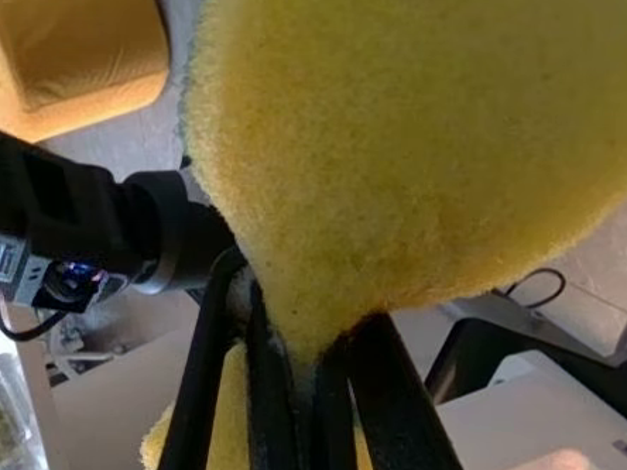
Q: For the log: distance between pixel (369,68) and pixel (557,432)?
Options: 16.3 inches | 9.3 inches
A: 16.3 inches
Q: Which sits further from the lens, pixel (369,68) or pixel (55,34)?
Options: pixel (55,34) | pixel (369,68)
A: pixel (55,34)
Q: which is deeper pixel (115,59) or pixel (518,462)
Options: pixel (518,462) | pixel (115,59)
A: pixel (115,59)
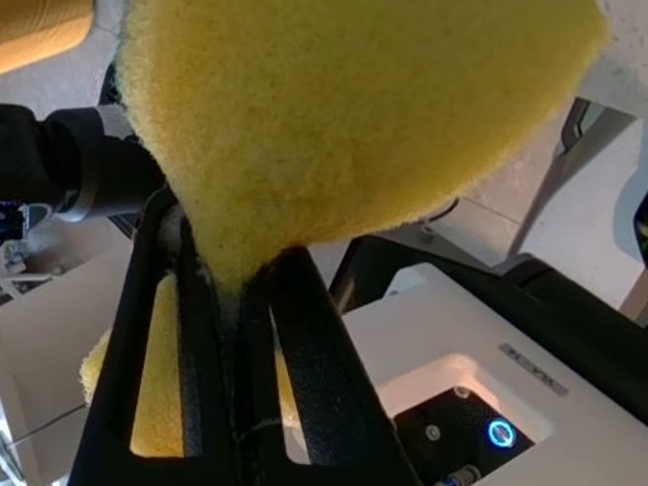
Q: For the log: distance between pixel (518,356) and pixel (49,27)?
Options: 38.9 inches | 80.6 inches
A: 80.6 inches
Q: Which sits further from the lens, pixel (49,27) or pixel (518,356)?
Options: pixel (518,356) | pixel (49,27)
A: pixel (49,27)
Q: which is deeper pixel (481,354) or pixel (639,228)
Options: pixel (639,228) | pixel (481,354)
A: pixel (639,228)
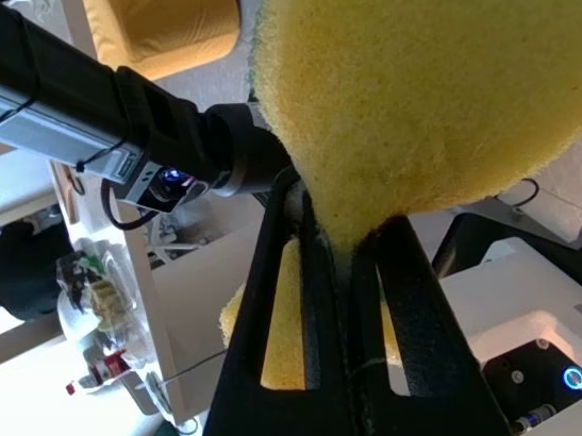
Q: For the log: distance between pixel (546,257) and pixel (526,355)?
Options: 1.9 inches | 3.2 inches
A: 3.2 inches
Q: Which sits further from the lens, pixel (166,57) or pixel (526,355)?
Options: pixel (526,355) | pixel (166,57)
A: pixel (166,57)
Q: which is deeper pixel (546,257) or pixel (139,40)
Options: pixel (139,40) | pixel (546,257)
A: pixel (139,40)
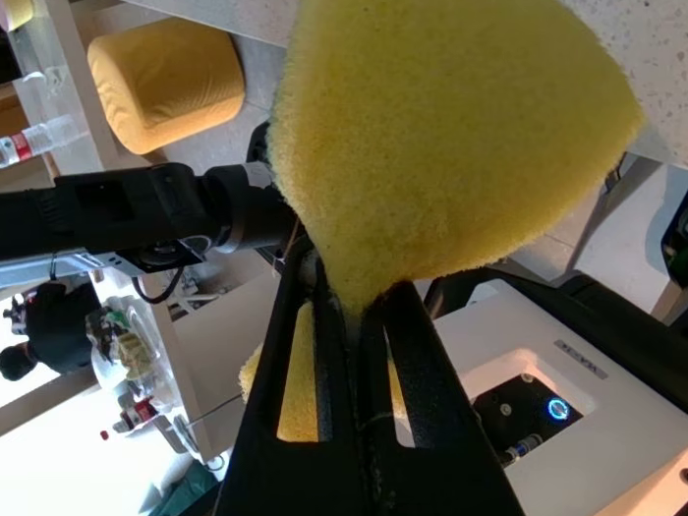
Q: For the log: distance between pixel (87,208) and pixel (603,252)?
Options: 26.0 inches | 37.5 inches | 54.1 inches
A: 37.5 inches
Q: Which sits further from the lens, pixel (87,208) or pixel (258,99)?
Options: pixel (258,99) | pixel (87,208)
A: pixel (258,99)
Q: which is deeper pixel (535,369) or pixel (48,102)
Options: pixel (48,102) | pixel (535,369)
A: pixel (48,102)
